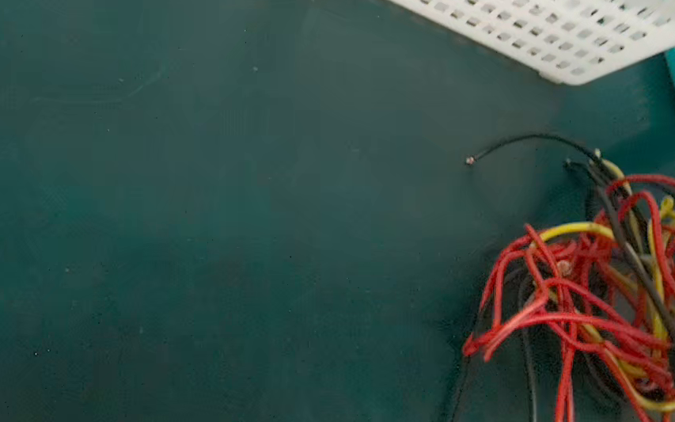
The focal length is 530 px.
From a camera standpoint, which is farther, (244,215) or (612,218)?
(612,218)

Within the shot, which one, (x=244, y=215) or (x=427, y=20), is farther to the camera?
(x=427, y=20)

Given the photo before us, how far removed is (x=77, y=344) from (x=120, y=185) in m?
0.056

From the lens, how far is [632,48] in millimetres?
291

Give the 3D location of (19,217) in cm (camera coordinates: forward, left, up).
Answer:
(18.1, 11.2, -0.2)

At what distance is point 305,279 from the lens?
21.6cm

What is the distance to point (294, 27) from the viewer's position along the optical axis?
0.890 feet

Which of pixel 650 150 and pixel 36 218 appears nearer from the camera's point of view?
pixel 36 218

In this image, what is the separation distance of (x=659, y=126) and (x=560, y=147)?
0.334 ft

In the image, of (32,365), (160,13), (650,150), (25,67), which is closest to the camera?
(32,365)

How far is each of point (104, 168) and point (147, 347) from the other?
0.218 feet

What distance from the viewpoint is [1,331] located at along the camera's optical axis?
0.167 m

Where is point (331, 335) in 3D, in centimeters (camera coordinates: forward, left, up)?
(21.1, 0.3, -4.4)

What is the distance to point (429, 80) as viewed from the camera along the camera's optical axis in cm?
29.4

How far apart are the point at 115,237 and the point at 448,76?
197 mm

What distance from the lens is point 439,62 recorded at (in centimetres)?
30.4

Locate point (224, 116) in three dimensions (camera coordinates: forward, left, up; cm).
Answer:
(23.2, 5.1, 4.0)

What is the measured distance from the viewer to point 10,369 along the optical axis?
164mm

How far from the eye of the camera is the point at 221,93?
236 millimetres

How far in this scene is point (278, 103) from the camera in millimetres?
246

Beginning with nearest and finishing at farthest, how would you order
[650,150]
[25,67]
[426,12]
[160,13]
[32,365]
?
1. [32,365]
2. [25,67]
3. [160,13]
4. [426,12]
5. [650,150]

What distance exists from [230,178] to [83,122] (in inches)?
2.42

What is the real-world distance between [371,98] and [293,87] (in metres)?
0.042
